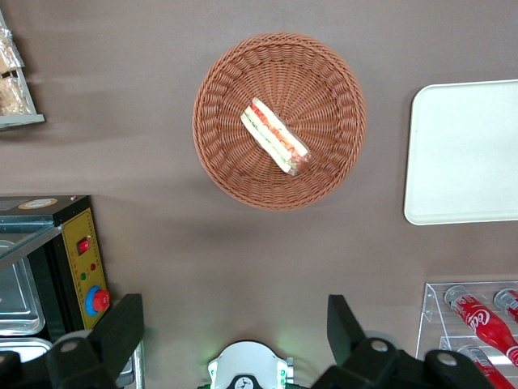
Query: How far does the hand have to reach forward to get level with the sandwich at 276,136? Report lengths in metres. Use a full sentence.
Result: The fingertips would draw even with the sandwich at 276,136 after a forward move of 0.35 metres.
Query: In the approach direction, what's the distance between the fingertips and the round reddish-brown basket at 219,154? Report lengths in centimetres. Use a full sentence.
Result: The forward distance from the fingertips along the approach axis to the round reddish-brown basket at 219,154 is 43 centimetres.
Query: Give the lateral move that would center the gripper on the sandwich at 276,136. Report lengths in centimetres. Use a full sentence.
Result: The TCP must translate sideways to align with the sandwich at 276,136, by 4 centimetres right.
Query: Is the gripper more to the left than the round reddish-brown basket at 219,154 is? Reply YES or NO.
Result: NO.
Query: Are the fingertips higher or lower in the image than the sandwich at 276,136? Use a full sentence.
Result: The fingertips are lower in the image.
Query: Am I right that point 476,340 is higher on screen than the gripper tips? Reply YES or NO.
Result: NO.
